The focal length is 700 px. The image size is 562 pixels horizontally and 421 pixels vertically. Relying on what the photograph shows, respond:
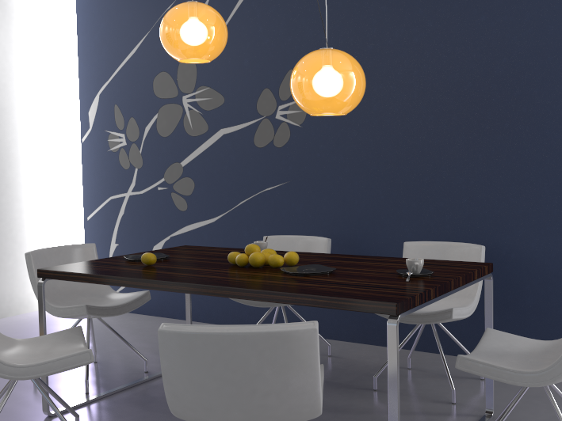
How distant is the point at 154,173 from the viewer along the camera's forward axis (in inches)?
239

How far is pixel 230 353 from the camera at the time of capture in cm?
214

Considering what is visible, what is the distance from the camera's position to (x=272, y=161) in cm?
537

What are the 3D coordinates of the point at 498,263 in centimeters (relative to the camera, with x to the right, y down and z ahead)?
(138, 34, 442)

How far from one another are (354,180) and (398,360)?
8.29 ft

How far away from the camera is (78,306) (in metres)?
4.10

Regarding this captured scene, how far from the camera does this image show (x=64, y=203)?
22.3ft

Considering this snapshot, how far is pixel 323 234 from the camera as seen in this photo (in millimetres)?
5151

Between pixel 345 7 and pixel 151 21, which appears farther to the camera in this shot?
pixel 151 21

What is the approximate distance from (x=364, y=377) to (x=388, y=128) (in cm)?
169

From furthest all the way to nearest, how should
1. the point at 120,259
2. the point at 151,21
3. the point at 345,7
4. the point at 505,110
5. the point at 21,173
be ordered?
1. the point at 21,173
2. the point at 151,21
3. the point at 345,7
4. the point at 505,110
5. the point at 120,259

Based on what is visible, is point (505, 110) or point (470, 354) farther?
point (505, 110)

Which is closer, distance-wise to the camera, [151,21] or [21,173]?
[151,21]

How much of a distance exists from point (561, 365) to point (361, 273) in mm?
992

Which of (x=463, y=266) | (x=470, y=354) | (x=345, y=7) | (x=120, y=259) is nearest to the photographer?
(x=470, y=354)

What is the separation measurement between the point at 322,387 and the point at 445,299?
174cm

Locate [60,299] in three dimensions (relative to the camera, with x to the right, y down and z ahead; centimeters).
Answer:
(-135, 55, 439)

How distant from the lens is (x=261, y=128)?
213 inches

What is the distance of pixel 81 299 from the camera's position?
448 centimetres

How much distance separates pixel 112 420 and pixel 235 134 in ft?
8.42

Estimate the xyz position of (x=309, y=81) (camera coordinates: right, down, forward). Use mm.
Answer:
(129, -583, 3149)

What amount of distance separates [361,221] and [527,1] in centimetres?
182

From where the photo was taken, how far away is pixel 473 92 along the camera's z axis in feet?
14.6
